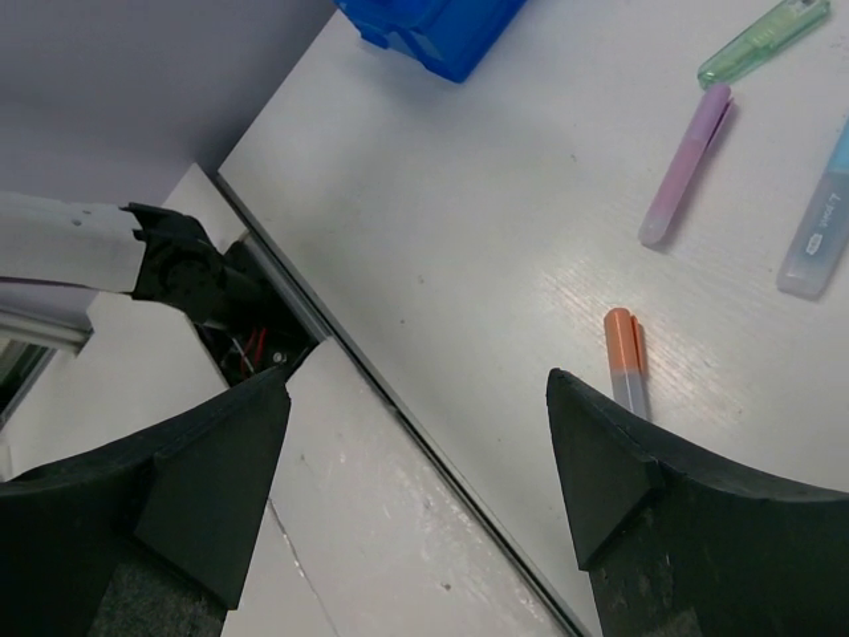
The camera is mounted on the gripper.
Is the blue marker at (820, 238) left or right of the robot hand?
right
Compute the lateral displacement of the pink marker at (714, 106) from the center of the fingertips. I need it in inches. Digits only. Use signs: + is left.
-8
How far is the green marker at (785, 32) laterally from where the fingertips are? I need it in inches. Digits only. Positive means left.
-9
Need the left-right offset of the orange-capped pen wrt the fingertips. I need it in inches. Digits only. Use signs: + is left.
-5
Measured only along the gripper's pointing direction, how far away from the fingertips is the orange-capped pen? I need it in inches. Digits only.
5
